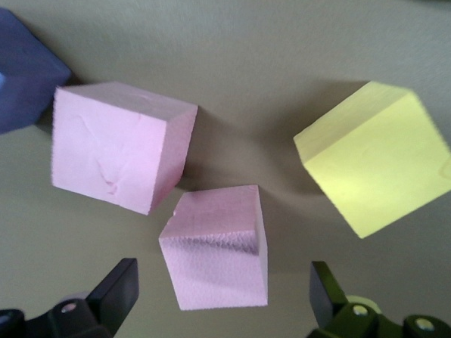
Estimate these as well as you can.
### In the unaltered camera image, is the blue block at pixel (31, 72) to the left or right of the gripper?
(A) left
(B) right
A

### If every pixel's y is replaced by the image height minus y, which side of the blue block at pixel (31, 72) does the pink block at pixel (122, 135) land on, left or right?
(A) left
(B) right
B

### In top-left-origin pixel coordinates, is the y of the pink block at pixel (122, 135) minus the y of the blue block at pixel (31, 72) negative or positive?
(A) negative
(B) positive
B

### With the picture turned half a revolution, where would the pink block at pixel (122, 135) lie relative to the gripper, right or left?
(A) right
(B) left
A

